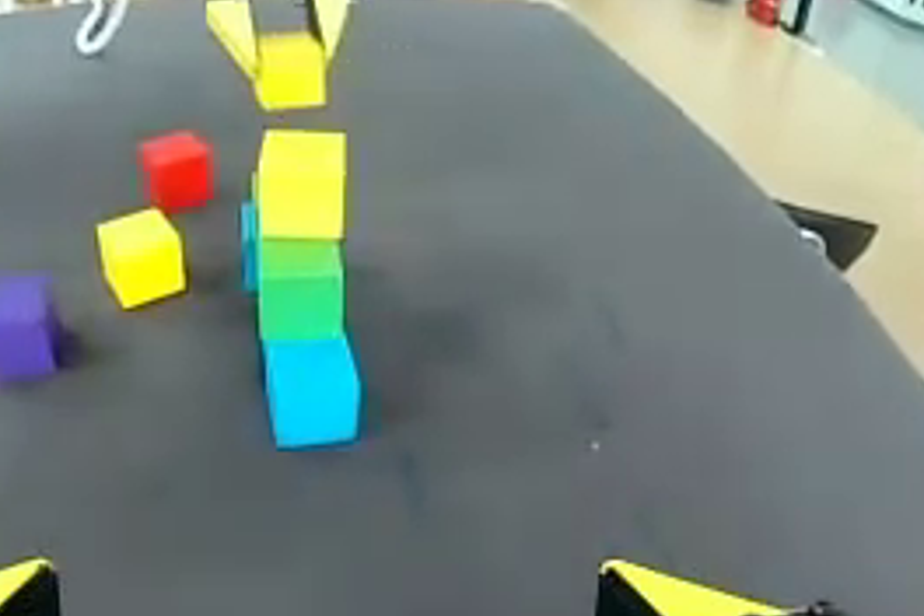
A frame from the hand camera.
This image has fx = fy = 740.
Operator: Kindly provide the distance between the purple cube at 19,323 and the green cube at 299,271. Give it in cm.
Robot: roughly 11.5 cm
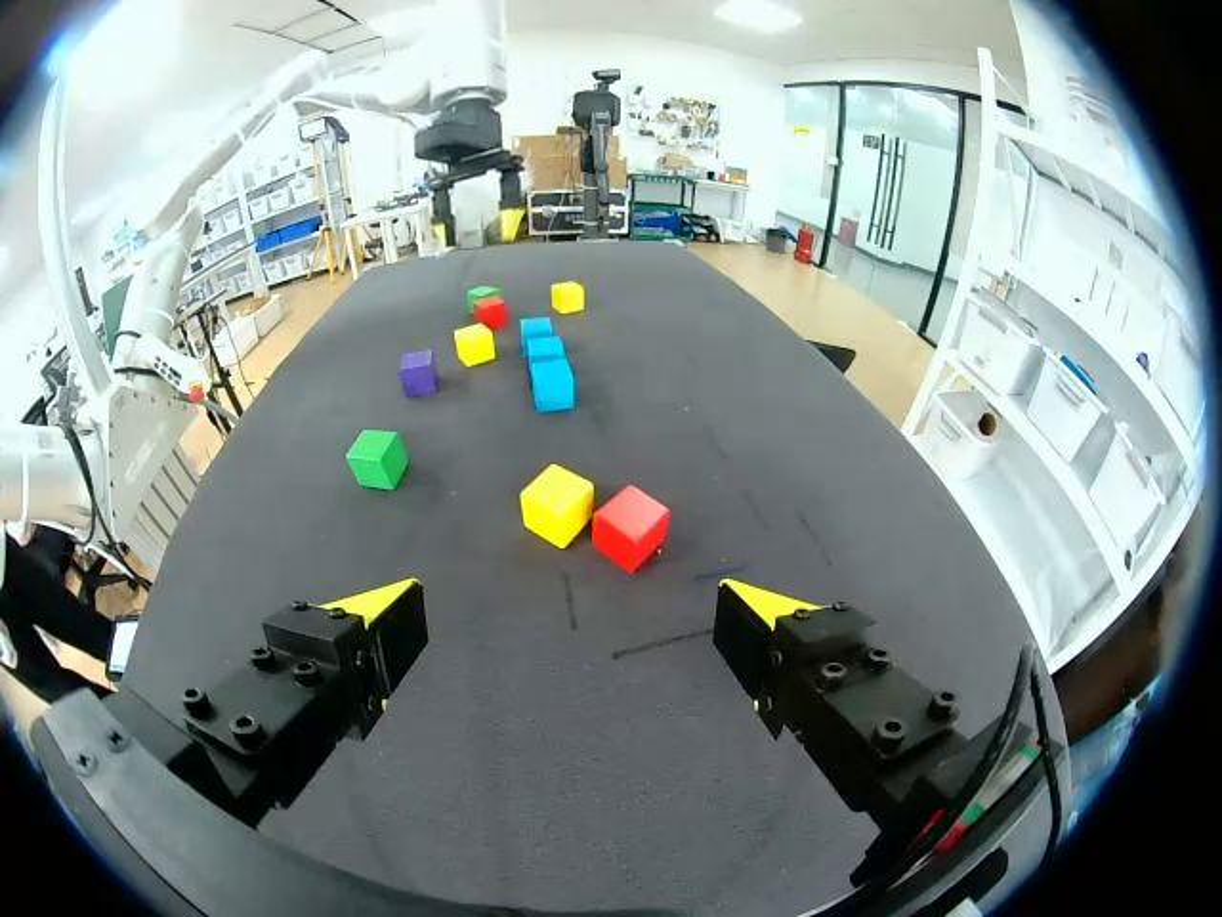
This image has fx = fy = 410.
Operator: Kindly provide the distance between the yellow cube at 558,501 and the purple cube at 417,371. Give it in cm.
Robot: roughly 20.0 cm
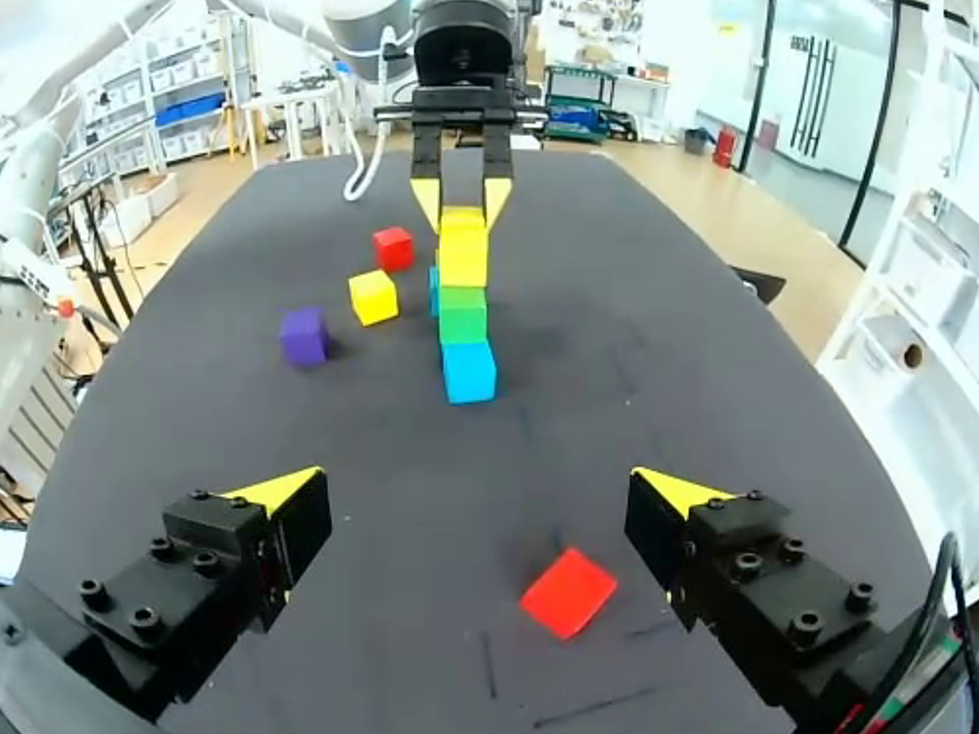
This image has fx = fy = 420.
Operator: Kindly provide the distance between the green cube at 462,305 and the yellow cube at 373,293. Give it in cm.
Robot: roughly 9.3 cm
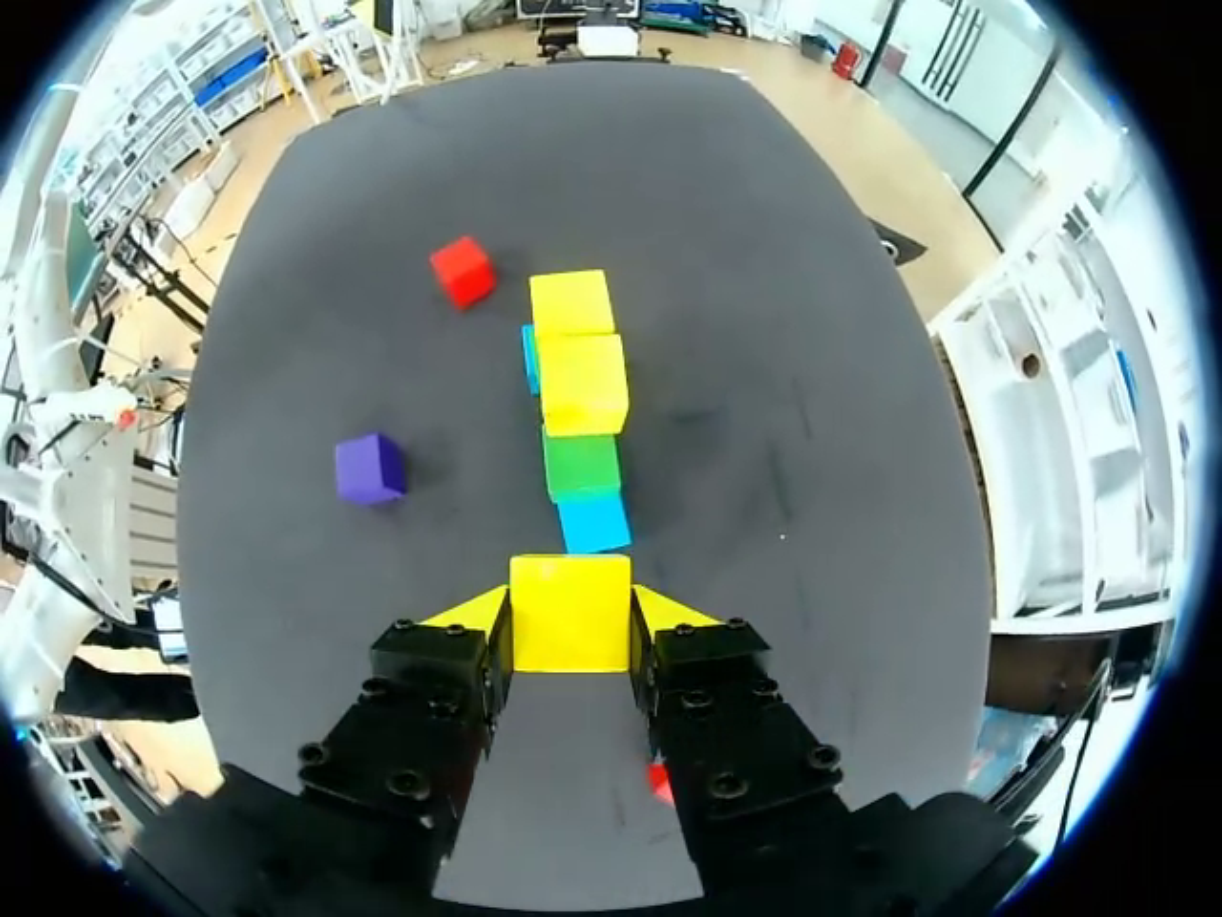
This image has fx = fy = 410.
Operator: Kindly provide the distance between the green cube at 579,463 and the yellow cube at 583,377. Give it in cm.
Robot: roughly 3.9 cm
